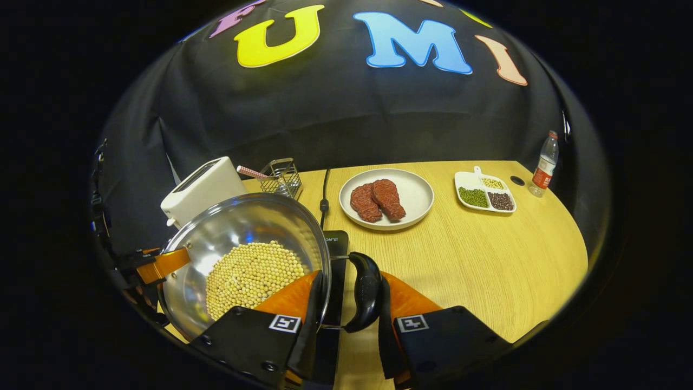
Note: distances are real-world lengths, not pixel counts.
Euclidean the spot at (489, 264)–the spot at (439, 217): 0.157m
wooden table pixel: (487, 259)
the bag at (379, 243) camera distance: Not visible
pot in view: Yes
